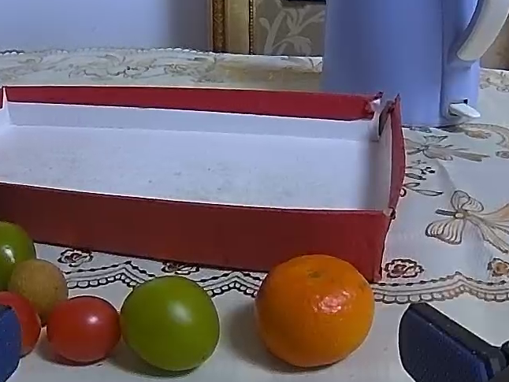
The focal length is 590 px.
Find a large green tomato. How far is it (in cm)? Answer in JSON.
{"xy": [169, 323], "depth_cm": 19.5}
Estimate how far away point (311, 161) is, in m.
0.391
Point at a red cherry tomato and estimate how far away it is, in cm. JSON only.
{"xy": [83, 329], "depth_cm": 20.3}
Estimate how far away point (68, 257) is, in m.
0.285
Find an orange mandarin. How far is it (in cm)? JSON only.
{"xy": [315, 309], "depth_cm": 19.4}
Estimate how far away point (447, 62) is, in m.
0.453
